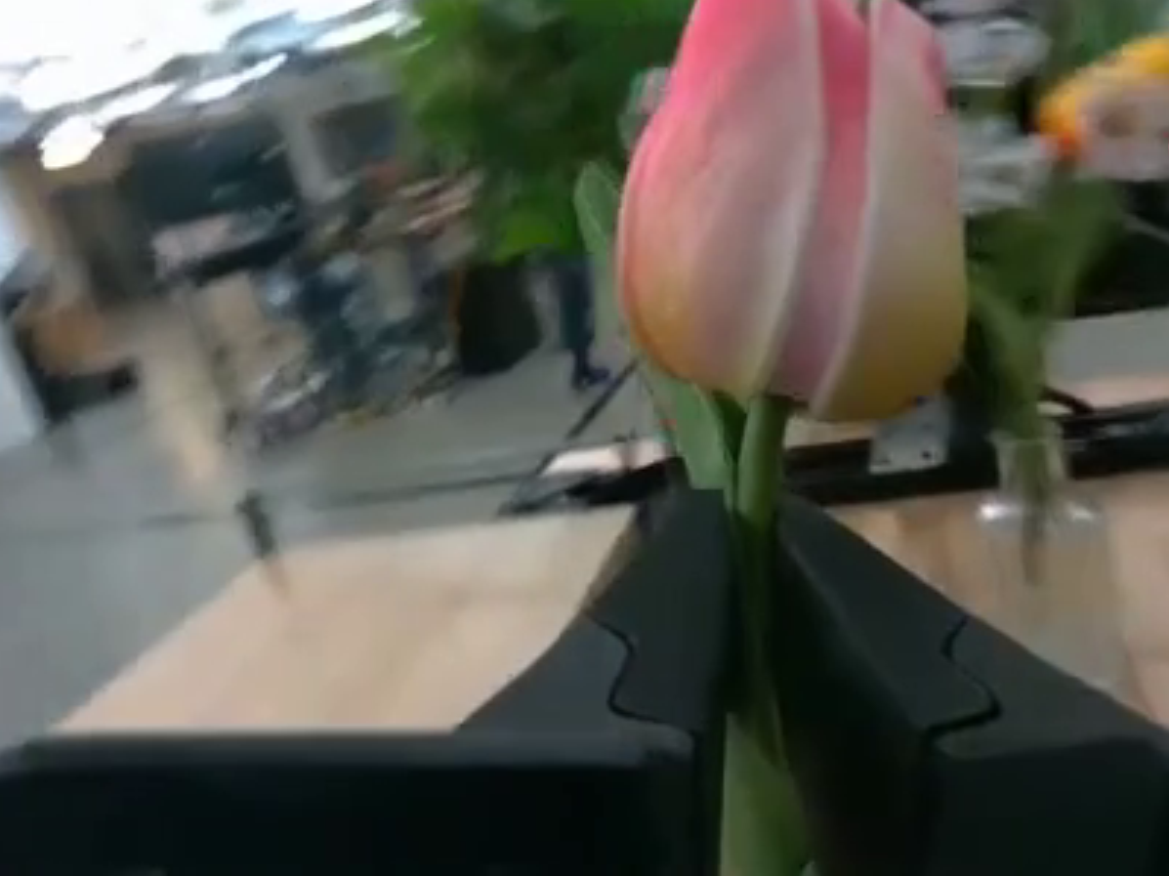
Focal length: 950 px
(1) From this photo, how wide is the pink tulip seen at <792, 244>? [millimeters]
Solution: 34 mm
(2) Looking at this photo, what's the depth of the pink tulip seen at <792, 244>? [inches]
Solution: 3.6 in
